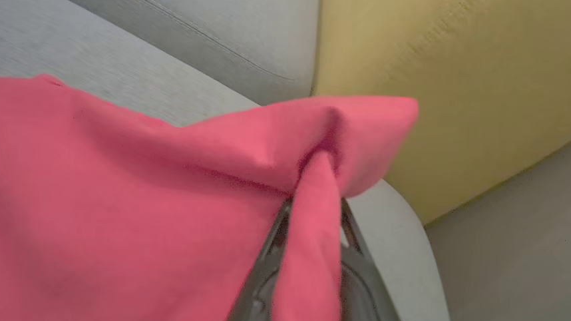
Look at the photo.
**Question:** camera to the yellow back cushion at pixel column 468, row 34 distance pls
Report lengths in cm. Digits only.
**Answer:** 35.9

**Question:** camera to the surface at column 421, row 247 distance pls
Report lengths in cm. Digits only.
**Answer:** 40.4

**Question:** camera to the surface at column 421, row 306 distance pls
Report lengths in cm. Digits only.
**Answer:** 31.6

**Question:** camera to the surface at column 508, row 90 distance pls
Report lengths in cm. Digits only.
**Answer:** 38.1

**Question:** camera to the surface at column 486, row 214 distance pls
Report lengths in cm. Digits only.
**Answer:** 53.4

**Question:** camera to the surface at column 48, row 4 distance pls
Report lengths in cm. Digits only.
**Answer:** 29.3

